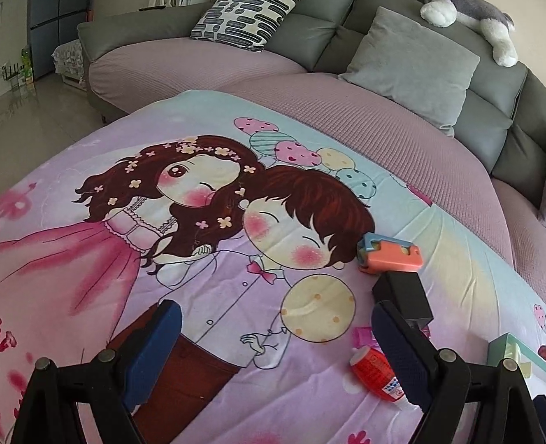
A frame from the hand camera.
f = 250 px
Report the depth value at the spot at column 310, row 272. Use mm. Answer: 218
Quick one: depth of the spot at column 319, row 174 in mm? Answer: 304
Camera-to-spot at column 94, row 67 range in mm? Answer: 719
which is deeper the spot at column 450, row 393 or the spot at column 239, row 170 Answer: spot at column 239, row 170
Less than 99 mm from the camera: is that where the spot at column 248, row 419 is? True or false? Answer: False
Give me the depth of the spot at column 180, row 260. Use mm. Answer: 201
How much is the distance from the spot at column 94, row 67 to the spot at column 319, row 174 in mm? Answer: 1089
